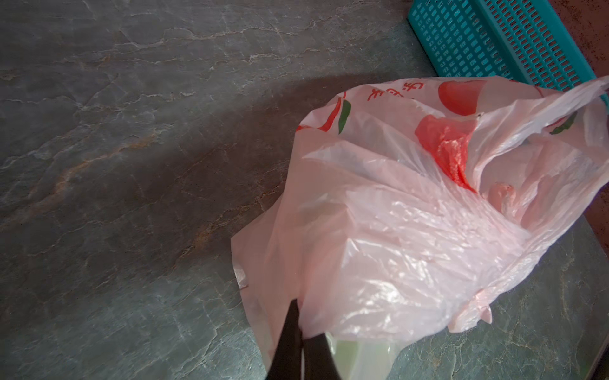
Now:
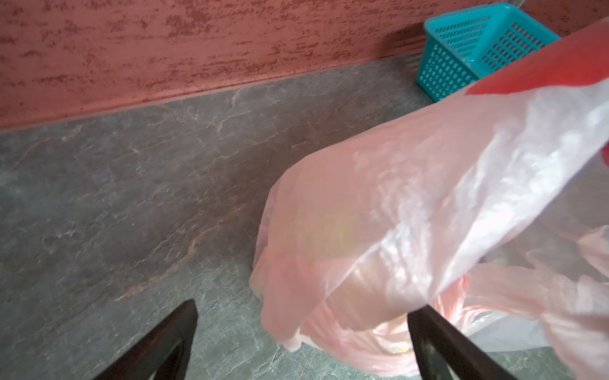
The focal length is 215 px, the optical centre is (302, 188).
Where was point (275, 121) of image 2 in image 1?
[227, 12]
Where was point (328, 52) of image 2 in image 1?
out of view
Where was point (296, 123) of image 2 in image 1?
[259, 25]
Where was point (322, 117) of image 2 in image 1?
[295, 28]
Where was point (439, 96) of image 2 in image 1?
[430, 39]
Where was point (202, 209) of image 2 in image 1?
[87, 122]
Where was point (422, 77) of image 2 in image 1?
[414, 13]
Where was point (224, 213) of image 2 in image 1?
[132, 135]
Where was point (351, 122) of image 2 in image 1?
[332, 45]
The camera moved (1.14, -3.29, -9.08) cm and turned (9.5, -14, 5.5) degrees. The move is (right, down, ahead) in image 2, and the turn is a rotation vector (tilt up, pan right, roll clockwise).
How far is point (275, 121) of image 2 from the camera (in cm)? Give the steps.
Match in image 1: (227, 12)
Lens distortion: small, but non-square pixels can throw off triangulation
Estimated depth ~ 41.0 cm
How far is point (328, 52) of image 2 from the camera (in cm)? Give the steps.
Match in image 1: out of view, so can't triangulate
Estimated depth ~ 48.2 cm
